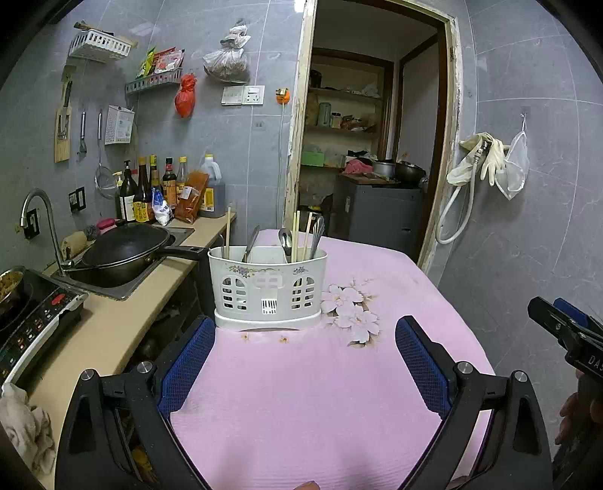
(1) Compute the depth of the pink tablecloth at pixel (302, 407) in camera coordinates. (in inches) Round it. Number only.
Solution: 10
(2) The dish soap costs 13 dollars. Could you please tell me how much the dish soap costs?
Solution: 13 dollars
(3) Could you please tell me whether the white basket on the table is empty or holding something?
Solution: The white basket is holding several utensils.
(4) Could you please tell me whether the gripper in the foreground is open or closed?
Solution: The gripper is open, with its two blue-padded jaws spread wide apart.
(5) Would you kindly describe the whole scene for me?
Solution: This is a kitchen with grey tiled walls, a beige counter on the left and a table with a pink cover in the middle. A white utensil basket stands on the table, while bottles and cooking equipment line the counter. A doorway at the back leads to another area with shelves.
